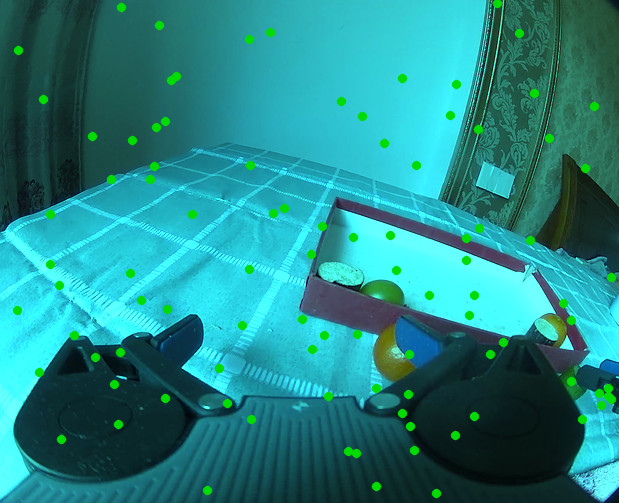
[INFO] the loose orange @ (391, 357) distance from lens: 0.16 meters
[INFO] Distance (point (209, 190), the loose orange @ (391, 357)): 0.31 meters
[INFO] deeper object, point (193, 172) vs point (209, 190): point (193, 172)
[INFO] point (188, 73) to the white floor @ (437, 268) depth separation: 0.37 meters
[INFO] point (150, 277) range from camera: 0.20 meters
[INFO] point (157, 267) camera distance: 0.21 meters
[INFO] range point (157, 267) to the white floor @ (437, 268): 0.30 meters
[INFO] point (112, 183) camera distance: 0.33 meters
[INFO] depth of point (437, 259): 0.35 meters
